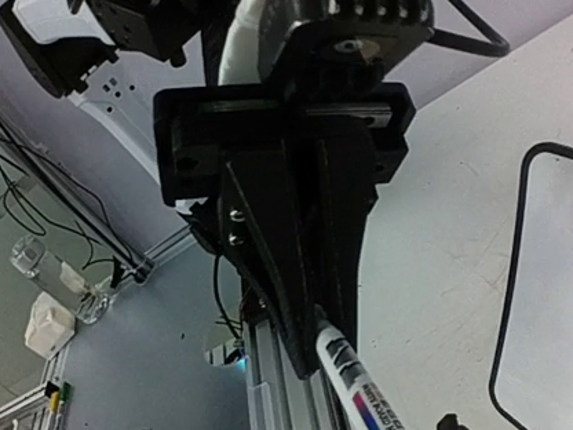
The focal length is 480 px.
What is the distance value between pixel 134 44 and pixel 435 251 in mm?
386

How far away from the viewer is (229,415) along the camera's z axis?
504mm

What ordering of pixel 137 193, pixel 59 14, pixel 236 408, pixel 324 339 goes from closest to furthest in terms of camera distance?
pixel 324 339, pixel 59 14, pixel 236 408, pixel 137 193

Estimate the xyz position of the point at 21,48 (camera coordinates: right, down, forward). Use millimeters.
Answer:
(-258, -161, 393)

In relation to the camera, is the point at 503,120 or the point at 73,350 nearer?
the point at 503,120

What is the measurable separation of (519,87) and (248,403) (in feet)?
1.837

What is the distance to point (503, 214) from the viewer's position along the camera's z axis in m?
0.486

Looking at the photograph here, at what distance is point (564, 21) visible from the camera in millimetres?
659

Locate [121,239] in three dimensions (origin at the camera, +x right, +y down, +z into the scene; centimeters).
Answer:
(-29.8, 4.3, 82.6)

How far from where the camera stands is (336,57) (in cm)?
11.8

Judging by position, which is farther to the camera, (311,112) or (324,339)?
(311,112)

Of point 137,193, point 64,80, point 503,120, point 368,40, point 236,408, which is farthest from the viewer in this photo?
point 137,193

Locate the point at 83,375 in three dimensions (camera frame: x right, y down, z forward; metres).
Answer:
(-0.356, 0.279, 0.747)

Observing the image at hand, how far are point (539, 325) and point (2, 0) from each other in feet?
2.520

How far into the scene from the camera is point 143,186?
2.540ft

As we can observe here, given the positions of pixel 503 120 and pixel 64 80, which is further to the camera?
pixel 503 120

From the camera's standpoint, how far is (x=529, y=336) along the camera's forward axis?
28.2 cm

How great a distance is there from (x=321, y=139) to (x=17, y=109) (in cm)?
68.7

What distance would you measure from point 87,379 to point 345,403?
738 mm

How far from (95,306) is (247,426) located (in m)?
0.492

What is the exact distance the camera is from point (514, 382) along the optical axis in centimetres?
30.2

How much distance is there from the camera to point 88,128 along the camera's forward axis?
0.707 meters

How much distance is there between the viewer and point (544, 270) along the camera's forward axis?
26.2cm
